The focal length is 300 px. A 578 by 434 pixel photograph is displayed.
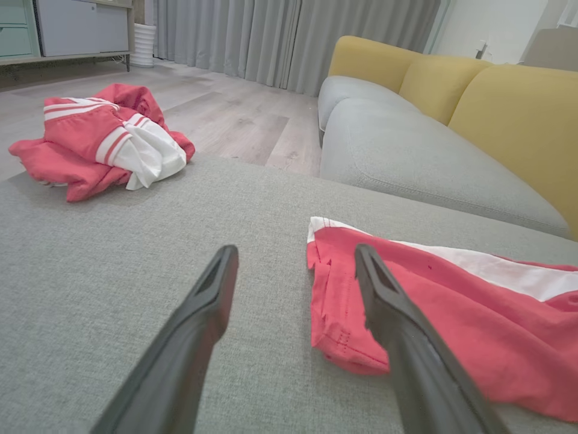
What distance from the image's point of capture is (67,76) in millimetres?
2089

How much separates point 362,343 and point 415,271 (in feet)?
0.314

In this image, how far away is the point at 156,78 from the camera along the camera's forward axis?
2571 mm

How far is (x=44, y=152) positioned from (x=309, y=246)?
277mm

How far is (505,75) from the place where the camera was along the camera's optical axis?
46.47 inches

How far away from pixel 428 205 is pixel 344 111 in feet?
3.008

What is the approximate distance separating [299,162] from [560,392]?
142.8 cm

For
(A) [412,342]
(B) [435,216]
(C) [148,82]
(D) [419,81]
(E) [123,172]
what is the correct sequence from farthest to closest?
(C) [148,82], (D) [419,81], (B) [435,216], (E) [123,172], (A) [412,342]

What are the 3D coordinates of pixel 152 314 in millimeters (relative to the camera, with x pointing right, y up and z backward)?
(-91, -65, -194)

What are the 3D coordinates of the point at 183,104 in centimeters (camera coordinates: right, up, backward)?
(-71.4, 76.0, -203.1)

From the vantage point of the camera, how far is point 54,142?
0.304m

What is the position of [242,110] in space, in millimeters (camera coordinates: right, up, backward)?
(-346, 790, -2232)

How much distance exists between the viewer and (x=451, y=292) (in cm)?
21.9

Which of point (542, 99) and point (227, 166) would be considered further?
point (542, 99)

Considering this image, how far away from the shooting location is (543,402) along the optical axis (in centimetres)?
17.6

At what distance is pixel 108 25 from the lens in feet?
7.136

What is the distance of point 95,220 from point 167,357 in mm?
251

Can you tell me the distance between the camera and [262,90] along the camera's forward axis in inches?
125.27

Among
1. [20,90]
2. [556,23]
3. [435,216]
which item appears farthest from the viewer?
[20,90]

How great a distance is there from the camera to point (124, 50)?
244.7cm

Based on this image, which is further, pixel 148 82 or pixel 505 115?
pixel 148 82

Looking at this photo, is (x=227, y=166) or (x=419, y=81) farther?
(x=419, y=81)

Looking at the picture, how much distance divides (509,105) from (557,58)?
0.536 m
